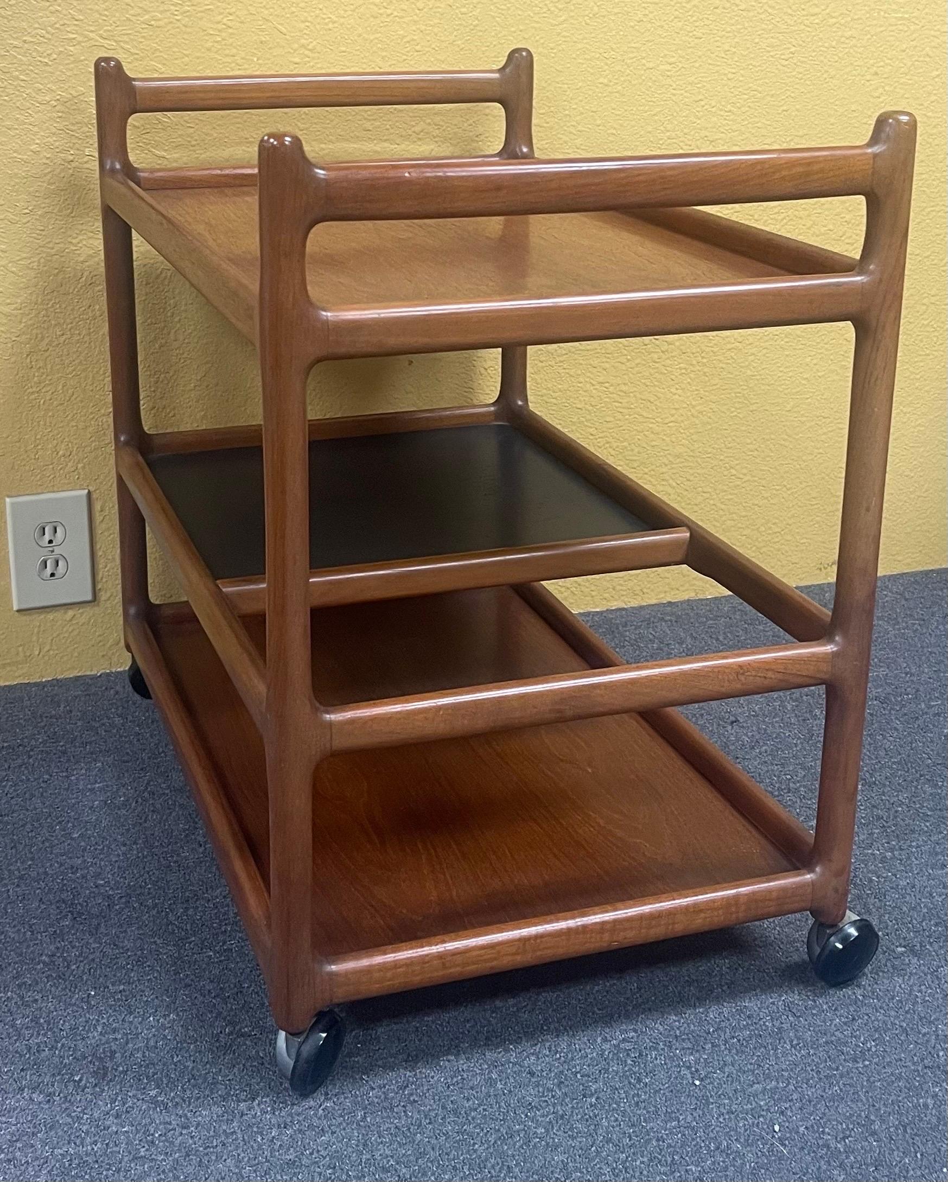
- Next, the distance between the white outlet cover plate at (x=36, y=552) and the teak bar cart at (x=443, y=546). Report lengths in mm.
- 539 mm or so.
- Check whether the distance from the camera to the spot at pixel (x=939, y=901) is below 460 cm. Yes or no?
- yes
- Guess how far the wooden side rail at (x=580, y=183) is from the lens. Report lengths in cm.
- Its depth is about 155.0 cm.
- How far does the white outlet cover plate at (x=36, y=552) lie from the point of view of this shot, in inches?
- Looks like 88.2 in.
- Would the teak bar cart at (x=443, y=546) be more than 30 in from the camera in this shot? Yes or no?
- yes
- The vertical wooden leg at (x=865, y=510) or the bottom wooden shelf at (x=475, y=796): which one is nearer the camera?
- The vertical wooden leg, I think.
